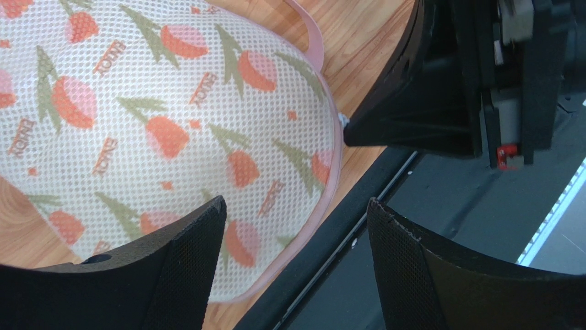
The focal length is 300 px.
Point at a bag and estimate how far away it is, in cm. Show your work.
Pixel: (167, 107)
Edge pixels: (6, 150), (340, 150)
Apparent size = 340 − 6 = 334 px
Real size ≈ 19.4 cm
Distance = focal length × real size ÷ apparent size = 300 × 19.4 ÷ 334 = 17.4 cm
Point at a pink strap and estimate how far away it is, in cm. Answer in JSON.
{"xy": [316, 48], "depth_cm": 23.2}
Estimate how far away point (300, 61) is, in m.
0.188
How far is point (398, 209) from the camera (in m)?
0.235
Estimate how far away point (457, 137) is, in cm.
16.0
